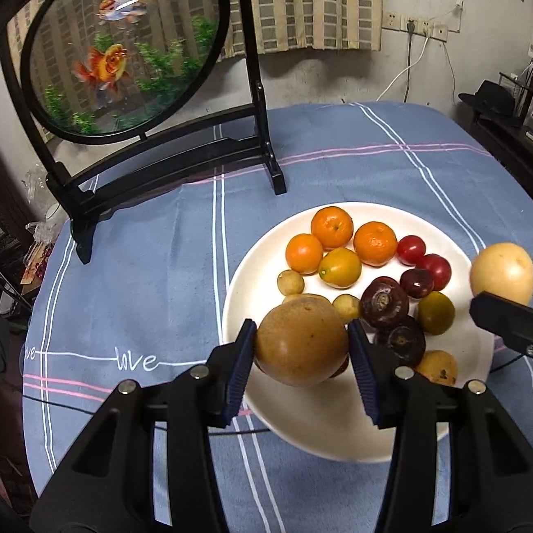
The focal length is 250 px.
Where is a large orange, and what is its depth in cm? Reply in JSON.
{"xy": [374, 239], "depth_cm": 23.4}
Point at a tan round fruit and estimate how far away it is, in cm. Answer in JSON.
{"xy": [502, 271], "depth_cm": 8.4}
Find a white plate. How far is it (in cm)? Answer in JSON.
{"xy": [322, 419], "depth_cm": 17.5}
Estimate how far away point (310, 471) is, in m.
0.157
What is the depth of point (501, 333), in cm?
8.0
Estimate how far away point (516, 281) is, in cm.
8.0
